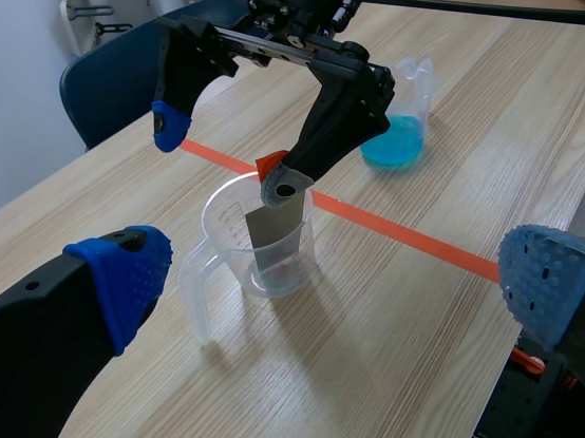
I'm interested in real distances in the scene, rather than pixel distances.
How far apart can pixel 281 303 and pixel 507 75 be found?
466mm

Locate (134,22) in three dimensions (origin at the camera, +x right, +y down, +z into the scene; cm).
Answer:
(-92.9, -115.9, 247.4)

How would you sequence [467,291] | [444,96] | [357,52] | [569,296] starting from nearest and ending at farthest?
[569,296]
[357,52]
[467,291]
[444,96]

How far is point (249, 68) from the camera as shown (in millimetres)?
740

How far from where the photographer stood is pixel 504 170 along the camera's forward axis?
447 millimetres

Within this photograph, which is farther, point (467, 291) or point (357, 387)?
point (467, 291)

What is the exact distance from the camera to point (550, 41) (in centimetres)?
62.5

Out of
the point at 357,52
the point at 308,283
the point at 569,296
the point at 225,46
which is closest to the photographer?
the point at 569,296

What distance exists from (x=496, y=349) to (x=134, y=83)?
27.49 inches

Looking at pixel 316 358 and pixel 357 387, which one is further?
pixel 316 358

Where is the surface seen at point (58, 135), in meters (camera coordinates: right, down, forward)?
(-1.155, -0.413, 2.073)

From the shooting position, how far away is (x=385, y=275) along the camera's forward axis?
378mm

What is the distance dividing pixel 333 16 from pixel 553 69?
1.573 ft

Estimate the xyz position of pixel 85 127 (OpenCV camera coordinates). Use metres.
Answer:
(-0.334, -0.148, 0.675)

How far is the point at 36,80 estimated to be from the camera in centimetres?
193.2

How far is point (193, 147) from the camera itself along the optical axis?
23.18 inches

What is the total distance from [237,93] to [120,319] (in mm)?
633

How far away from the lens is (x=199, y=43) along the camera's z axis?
0.904 feet

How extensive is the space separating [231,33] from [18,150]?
81.15 inches

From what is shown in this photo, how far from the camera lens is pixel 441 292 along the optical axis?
13.99 inches

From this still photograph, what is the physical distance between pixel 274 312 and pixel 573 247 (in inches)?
12.22

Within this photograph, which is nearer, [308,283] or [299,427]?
[299,427]

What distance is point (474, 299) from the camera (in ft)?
1.133
